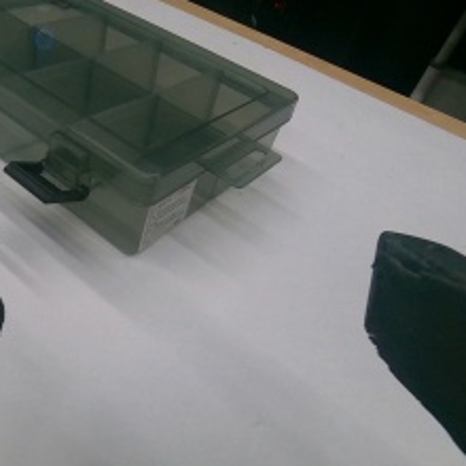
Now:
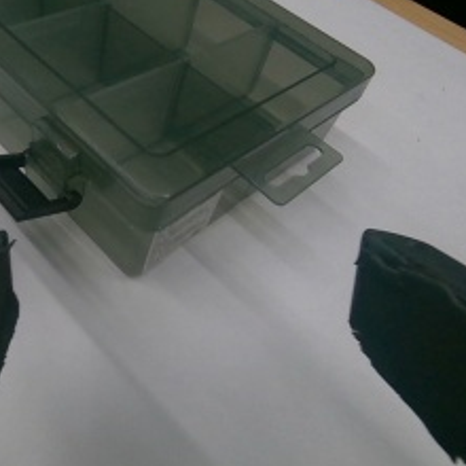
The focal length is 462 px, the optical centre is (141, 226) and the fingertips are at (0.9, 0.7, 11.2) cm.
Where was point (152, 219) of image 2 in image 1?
[147, 195]
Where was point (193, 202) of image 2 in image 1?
[176, 185]
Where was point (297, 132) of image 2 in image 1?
[245, 141]
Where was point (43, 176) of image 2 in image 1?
[57, 177]
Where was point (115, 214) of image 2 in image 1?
[116, 200]
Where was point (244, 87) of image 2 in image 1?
[202, 111]
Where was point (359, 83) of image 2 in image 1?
[286, 106]
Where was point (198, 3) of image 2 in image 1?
[159, 57]
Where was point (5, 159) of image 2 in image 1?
[29, 165]
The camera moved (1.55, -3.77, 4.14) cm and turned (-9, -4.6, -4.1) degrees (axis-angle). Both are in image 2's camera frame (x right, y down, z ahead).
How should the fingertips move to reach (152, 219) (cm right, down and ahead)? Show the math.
Same point in image 1: (147, 195)
Lens distortion: small
With the camera's turn undone = (147, 195) rotated by (9, 4.6, 4.1) degrees = (190, 122)
Shift in y = 122 − 219 = -97 px
Pixels from centre = 122 − 226 = -104 px
Depth = (focal length × move down − pixels from centre × move ahead) ÷ shift = (462 × (-3.77) − (-104) × 4.14) ÷ (-97) = (-1741.74 − (-430.56)) ÷ (-97) = -1311.18 ÷ (-97) = 13.5 cm
Right of the camera = (x − centre x) × depth ÷ focal length = (152 − 141) × 13.5 ÷ 462 = 0.3 cm
Down from the camera = (y − centre y) × depth ÷ focal length = (219 − 226) × 13.5 ÷ 462 = -0.2 cm
From the fingertips = (right, down, depth) − fingertips = (0.3, -0.2, 13.5) − (0.9, 0.7, 11.2) = (-0.6, -0.9, 2.3) cm
Between the fingers? no
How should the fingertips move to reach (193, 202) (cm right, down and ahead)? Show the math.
Same point in image 1: (176, 185)
Lens distortion: small
With the camera's turn undone = (176, 185) rotated by (9, 4.6, 4.1) degrees = (221, 114)
Shift in y = 114 − 202 = -88 px
Pixels from centre = 114 − 226 = -112 px
Depth = (focal length × move down − pixels from centre × move ahead) ÷ shift = (462 × (-3.77) − (-112) × 4.14) ÷ (-88) = (-1741.74 − (-463.68)) ÷ (-88) = -1278.06 ÷ (-88) = 14.5 cm
Right of the camera = (x − centre x) × depth ÷ focal length = (193 − 141) × 14.5 ÷ 462 = 1.6 cm
Down from the camera = (y − centre y) × depth ÷ focal length = (202 − 226) × 14.5 ÷ 462 = -0.8 cm
From the fingertips = (right, down, depth) − fingertips = (1.6, -0.8, 14.5) − (0.9, 0.7, 11.2) = (0.7, -1.5, 3.3) cm
Between the fingers? no
